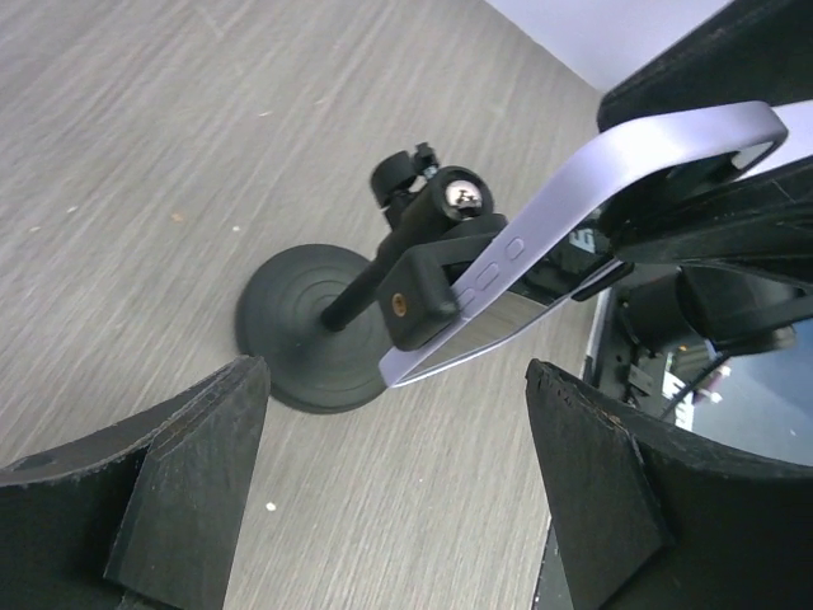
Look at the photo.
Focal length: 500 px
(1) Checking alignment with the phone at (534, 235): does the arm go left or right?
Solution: right
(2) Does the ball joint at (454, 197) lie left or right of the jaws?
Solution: right
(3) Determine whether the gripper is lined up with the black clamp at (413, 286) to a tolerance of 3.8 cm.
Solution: yes
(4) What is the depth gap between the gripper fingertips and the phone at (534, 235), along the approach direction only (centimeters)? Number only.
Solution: 0.6
